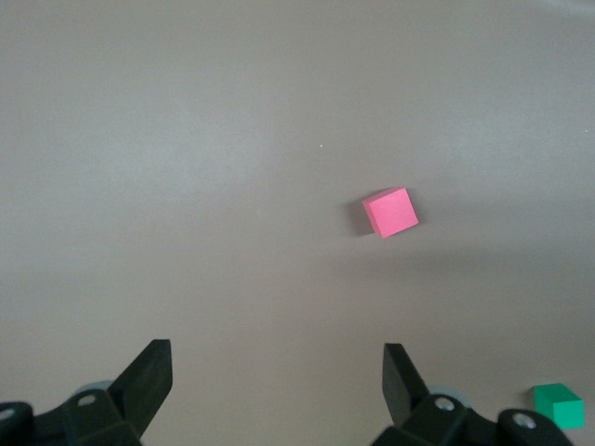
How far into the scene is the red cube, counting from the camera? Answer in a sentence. It's about 0.546 m away.
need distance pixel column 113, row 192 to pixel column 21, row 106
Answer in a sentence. I'd say 0.201 m.
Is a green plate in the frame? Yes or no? No
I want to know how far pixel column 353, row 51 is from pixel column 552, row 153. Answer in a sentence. That's roughly 0.368 m.
